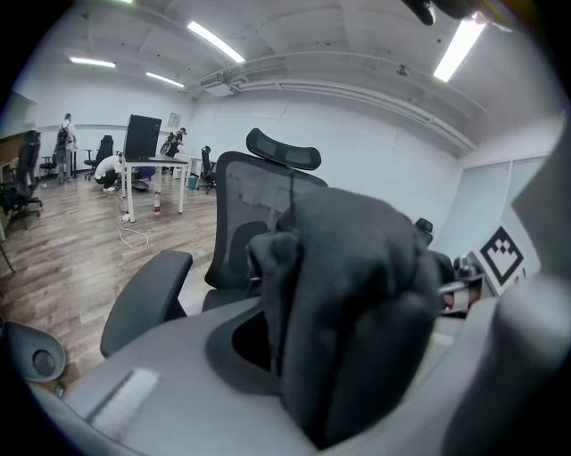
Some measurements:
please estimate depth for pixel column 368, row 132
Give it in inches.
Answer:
80.6 in from the camera.
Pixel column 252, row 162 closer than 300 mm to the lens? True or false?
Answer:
False.
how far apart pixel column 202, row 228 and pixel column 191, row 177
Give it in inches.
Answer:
Around 82.3 in, point to point.
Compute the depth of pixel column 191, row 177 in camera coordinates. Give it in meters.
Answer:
Estimated at 2.759 m.
